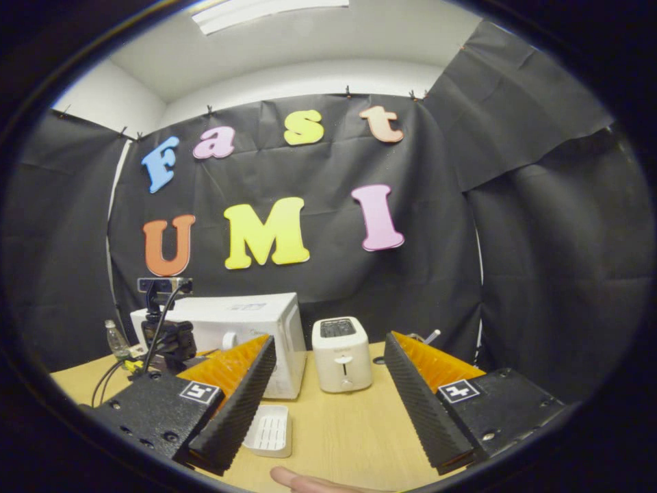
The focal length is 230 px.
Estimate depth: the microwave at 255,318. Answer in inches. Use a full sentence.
From the lens, the microwave at 255,318 is about 15.0 inches away.
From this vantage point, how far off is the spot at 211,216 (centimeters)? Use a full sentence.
The spot at 211,216 has a depth from the camera of 88.7 centimeters.
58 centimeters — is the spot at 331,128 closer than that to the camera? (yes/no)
No.
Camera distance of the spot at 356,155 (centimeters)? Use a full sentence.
The distance between the lens and the spot at 356,155 is 90.0 centimeters.
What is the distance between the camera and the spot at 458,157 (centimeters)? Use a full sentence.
Along the camera's viewing axis, the spot at 458,157 is 79.2 centimeters out.
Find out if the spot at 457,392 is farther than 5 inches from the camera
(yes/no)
No.
